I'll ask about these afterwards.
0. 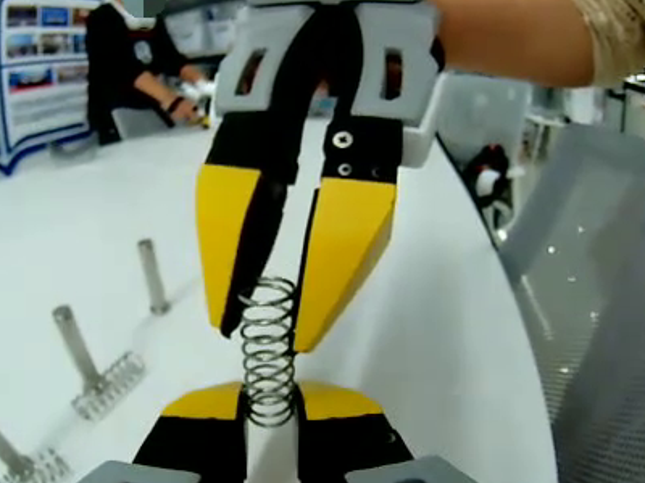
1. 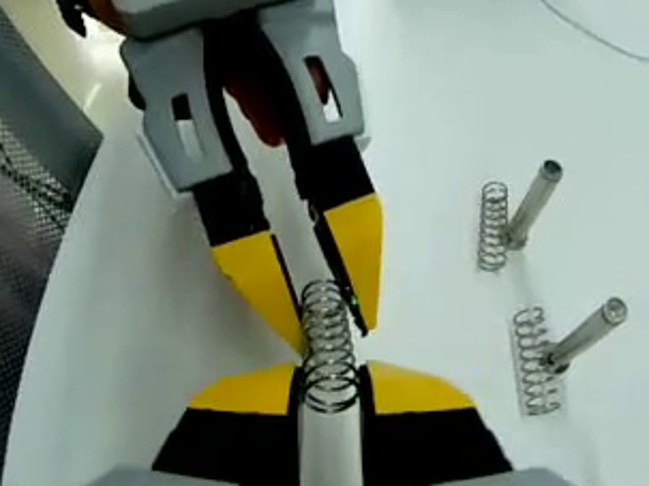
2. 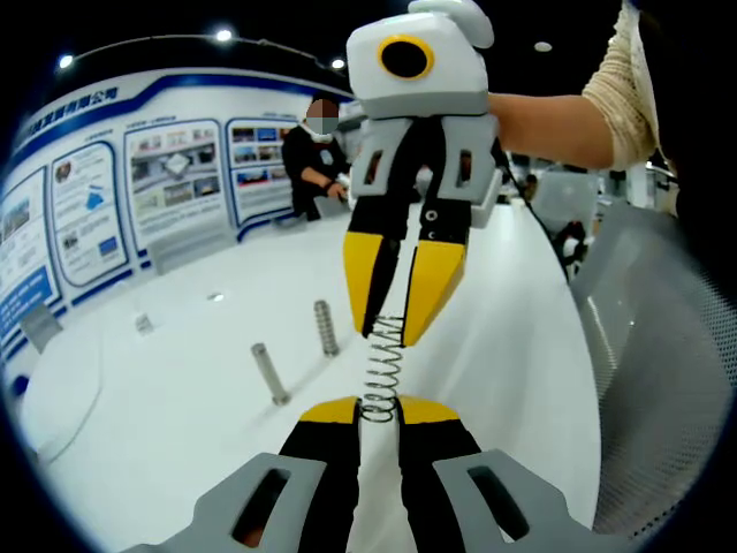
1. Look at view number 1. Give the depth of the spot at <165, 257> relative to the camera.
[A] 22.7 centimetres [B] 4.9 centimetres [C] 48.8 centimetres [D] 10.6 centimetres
[A] 22.7 centimetres
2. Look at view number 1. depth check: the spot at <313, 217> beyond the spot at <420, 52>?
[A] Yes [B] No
[B] No
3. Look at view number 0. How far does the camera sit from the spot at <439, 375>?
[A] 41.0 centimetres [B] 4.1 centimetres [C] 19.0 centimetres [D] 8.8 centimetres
[C] 19.0 centimetres
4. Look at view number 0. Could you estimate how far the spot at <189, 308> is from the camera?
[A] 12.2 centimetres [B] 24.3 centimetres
[B] 24.3 centimetres
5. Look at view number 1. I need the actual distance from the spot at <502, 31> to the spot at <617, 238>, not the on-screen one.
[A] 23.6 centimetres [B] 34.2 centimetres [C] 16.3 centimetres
[A] 23.6 centimetres
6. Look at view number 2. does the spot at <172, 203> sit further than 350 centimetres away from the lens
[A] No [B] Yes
[A] No
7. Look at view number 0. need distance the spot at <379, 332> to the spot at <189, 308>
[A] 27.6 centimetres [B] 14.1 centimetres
[B] 14.1 centimetres
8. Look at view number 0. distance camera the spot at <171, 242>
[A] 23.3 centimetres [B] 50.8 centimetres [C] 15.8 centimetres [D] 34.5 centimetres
[D] 34.5 centimetres
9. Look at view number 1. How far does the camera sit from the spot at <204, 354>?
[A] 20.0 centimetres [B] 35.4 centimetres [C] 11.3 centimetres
[A] 20.0 centimetres
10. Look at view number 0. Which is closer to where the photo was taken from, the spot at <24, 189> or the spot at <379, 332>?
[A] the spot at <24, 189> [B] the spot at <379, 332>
[B] the spot at <379, 332>
